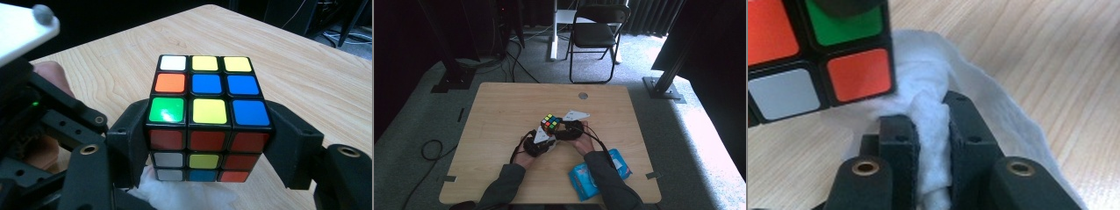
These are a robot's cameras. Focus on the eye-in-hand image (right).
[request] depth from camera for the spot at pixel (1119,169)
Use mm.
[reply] 153 mm or so.
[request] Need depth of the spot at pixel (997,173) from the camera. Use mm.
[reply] The camera is 85 mm from the spot at pixel (997,173).
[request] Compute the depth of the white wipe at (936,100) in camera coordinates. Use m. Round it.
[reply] The camera is 0.11 m from the white wipe at (936,100).
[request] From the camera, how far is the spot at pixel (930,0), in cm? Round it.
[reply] Estimated at 22 cm.
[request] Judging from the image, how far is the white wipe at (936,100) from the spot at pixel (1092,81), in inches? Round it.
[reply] They're about 4 in apart.
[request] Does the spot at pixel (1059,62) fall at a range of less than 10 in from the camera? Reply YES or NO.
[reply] YES
